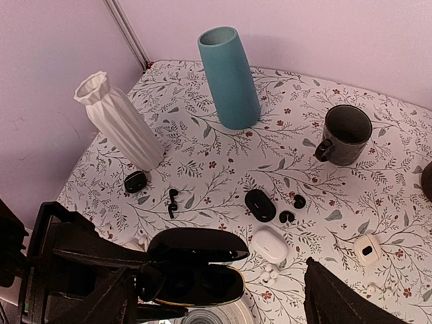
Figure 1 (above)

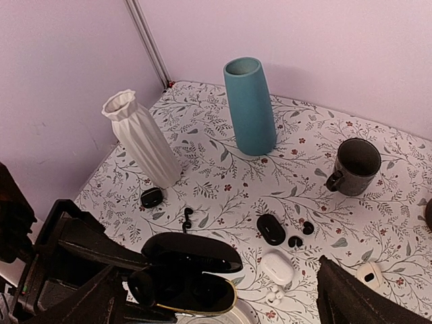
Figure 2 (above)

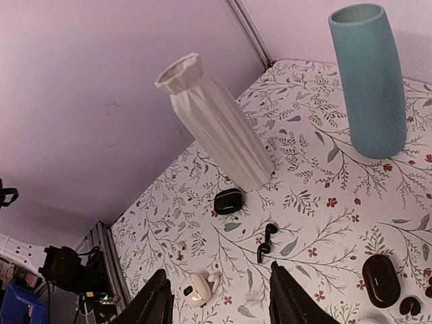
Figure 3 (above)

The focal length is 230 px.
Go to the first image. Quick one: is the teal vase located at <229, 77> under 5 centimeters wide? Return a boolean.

False

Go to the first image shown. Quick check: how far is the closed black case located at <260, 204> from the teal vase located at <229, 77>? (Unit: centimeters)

Taking depth into account, the closed black case located at <260, 204> and the teal vase located at <229, 77> are 23.1 centimeters apart.

